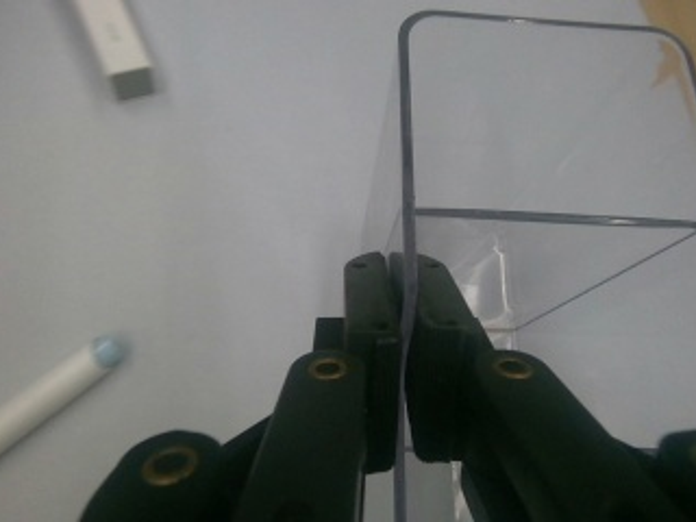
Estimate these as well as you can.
Prompt: What's the spatial distance between the surface at (83, 249) and the surface at (101, 116)?
a: 0.161 m
b: 0.257 m
c: 0.101 m
d: 0.064 m
Response: d

Prompt: Is the surface at (664, 53) farther from the camera than the surface at (101, 116), or is it the other way around?
a: the surface at (664, 53)
b: the surface at (101, 116)
Response: b

Prompt: For the log: distance between the surface at (294, 249) and the surface at (262, 72)?
a: 0.096 m
b: 0.051 m
c: 0.183 m
d: 0.027 m
Response: a

